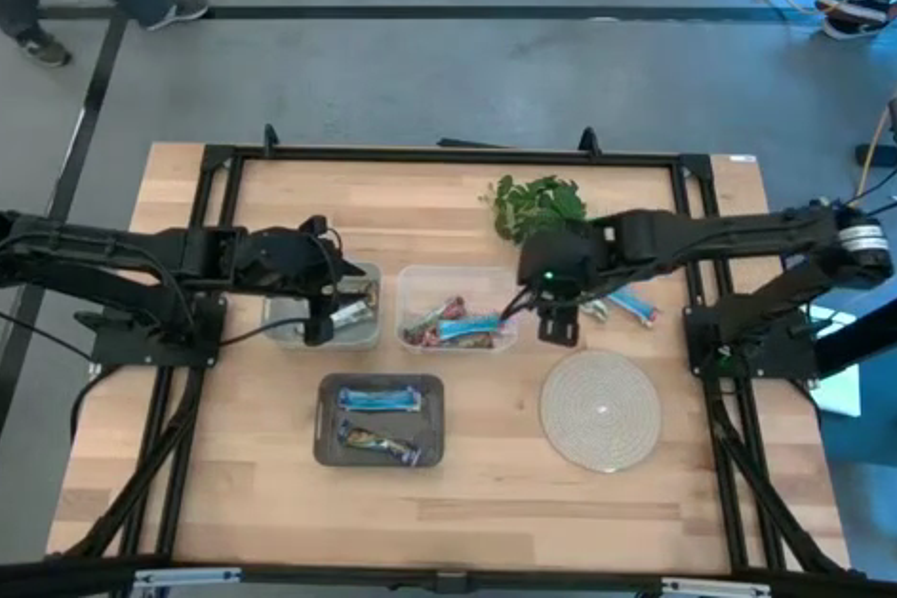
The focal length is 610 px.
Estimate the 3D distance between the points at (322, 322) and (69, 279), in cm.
33.9
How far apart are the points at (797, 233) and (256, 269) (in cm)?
61.2
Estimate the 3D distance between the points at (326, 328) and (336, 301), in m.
0.046
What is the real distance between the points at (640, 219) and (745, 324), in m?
0.329
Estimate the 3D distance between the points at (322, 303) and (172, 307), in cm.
25.1
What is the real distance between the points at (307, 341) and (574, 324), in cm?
36.4
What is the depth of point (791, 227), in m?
0.654
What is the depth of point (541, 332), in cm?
81.5
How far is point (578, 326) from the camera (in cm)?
82.7
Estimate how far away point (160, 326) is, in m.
0.905
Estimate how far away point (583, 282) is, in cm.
77.3
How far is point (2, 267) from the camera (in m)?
0.705
